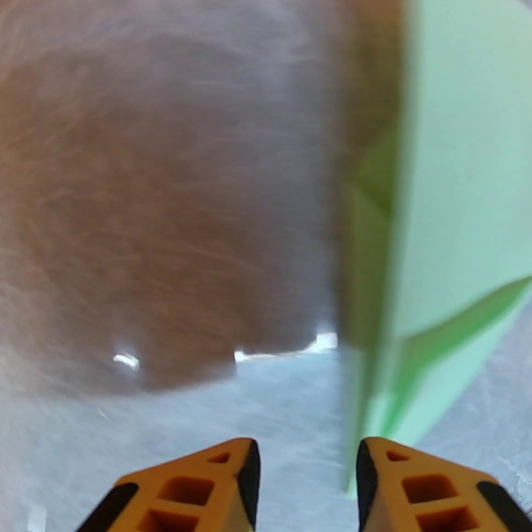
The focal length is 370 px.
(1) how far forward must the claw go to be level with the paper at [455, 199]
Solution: The paper at [455, 199] is 4.9 centimetres ahead.
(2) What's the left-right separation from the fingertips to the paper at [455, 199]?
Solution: My estimate is 6.1 centimetres to the right.
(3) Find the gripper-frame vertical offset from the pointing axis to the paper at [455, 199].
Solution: Go 4.9 centimetres up.
